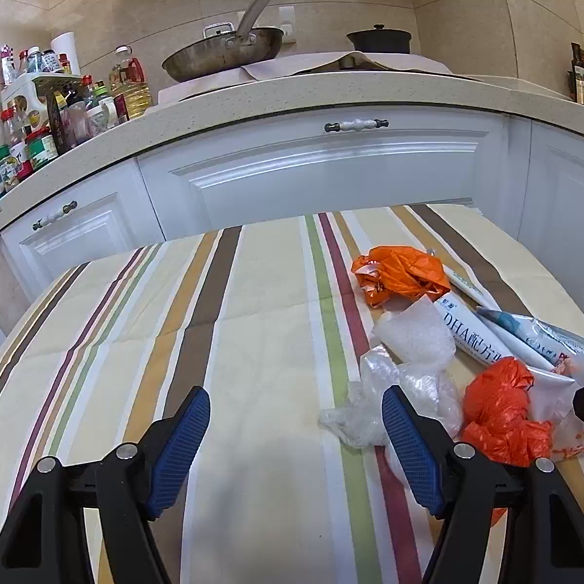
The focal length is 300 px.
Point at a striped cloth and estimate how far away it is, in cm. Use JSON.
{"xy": [289, 529], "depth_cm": 13.1}
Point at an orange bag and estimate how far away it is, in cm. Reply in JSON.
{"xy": [408, 271], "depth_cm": 21.5}
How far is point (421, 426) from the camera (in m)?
0.086
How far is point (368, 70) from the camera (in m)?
0.431
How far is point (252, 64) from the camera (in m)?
0.467
